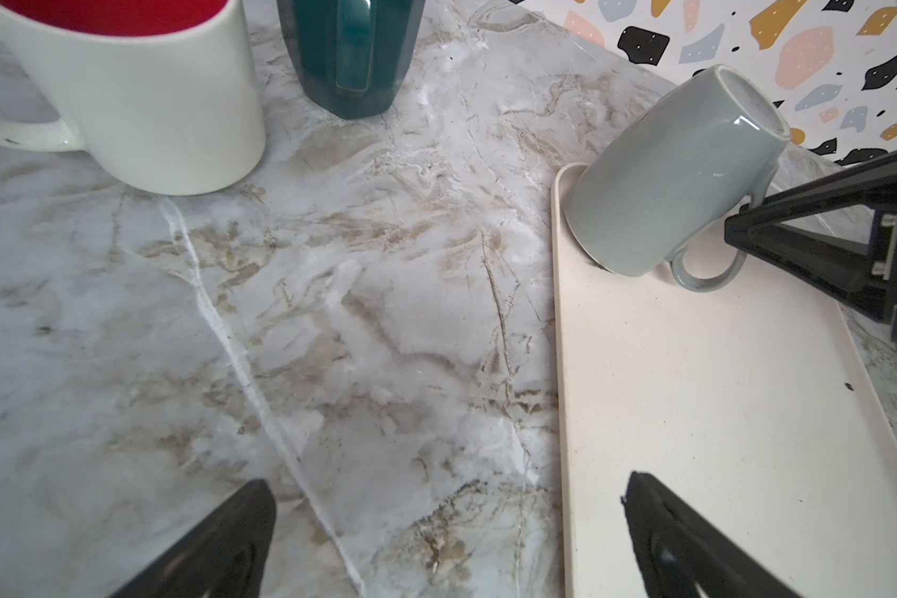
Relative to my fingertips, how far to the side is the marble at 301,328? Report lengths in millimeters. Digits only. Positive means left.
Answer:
76
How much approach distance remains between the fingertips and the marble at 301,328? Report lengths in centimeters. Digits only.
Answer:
9.0
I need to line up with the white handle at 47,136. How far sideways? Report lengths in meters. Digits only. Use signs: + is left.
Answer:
0.180
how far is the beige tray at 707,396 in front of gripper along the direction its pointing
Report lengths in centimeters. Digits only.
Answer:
11.7
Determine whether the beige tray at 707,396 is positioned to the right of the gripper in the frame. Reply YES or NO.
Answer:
YES
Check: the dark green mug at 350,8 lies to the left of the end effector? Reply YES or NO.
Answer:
YES
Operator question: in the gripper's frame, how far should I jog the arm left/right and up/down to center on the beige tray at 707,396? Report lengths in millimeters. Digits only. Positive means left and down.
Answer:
(-167, 73)
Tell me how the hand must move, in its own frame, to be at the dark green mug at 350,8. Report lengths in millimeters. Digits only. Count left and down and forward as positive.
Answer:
(41, -120, 115)
